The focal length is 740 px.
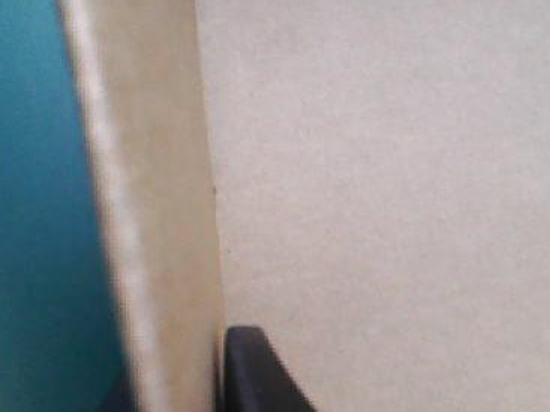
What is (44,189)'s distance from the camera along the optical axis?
7.60 inches

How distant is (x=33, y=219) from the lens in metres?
0.193

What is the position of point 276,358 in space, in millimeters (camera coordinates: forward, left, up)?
(105, 0, -21)

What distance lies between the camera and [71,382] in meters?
0.196

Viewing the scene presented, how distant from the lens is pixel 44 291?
19.4 cm

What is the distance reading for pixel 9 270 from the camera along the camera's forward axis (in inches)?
7.62

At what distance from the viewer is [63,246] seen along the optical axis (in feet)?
0.636

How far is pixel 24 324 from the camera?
0.639 feet

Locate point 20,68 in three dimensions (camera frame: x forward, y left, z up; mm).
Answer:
(192, 68, 37)

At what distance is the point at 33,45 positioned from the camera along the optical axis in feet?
0.628

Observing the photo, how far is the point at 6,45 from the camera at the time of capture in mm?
191
